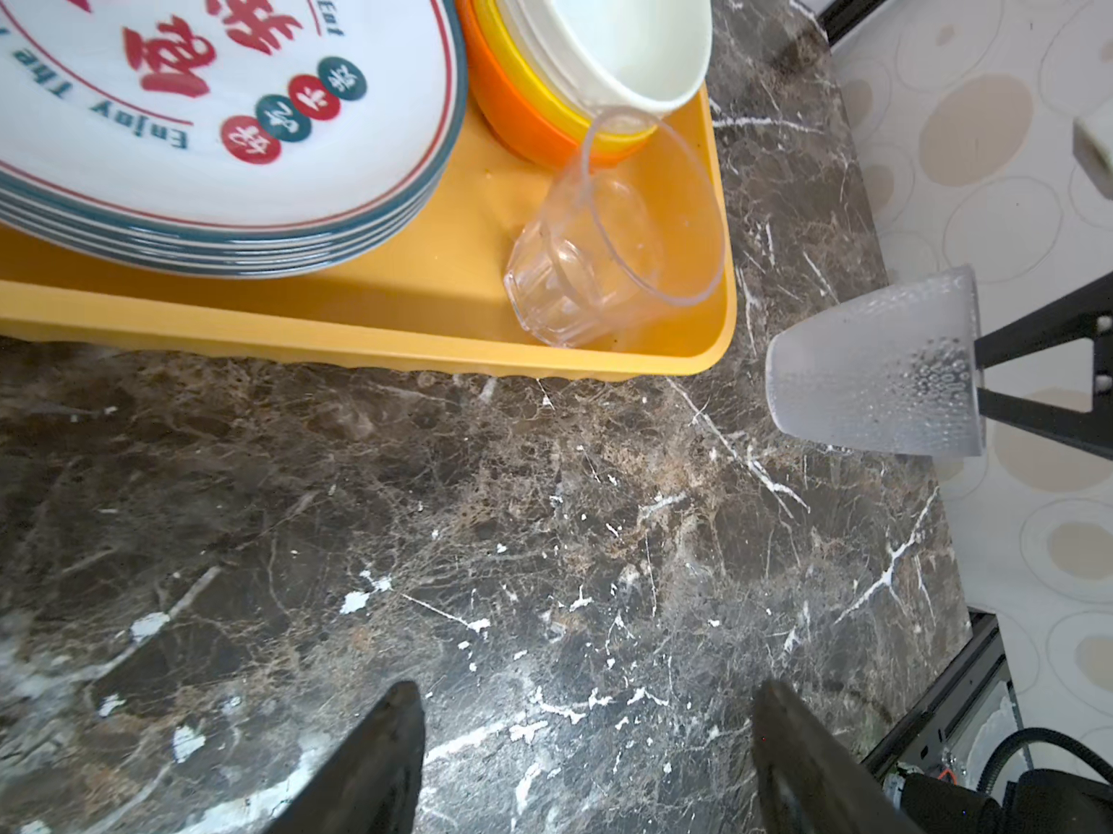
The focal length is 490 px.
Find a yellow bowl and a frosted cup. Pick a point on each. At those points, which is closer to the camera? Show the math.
Yellow bowl: at (538, 95), depth: about 21.7 cm
Frosted cup: at (876, 381), depth: about 19.6 cm
Comparison: 19.6 < 21.7
Answer: frosted cup
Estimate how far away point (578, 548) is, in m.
0.267
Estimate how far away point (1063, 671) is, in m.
0.538
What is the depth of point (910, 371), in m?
0.186
